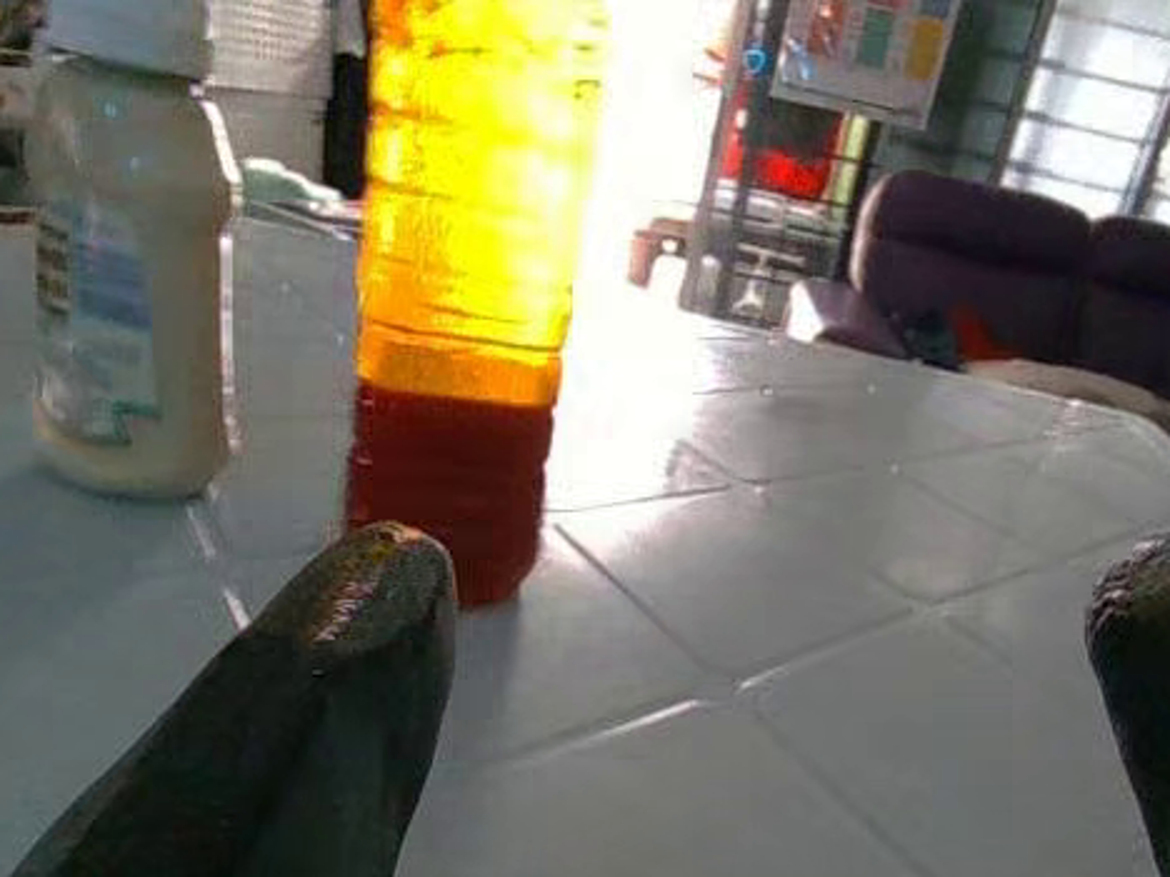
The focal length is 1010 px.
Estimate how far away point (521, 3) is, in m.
0.226
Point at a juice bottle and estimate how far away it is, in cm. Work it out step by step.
Position in the image: (466, 236)
Endpoints: (359, 275), (574, 286)
Span in pixels = √((574 − 359)² + (286 − 275)²) = 215 px
True span ≈ 5.3 cm
Distance from the camera = focal length × true span ÷ span in pixels = 1010 × 5.3 ÷ 215 = 24.9 cm
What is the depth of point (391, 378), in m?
0.255
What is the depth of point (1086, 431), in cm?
63.5
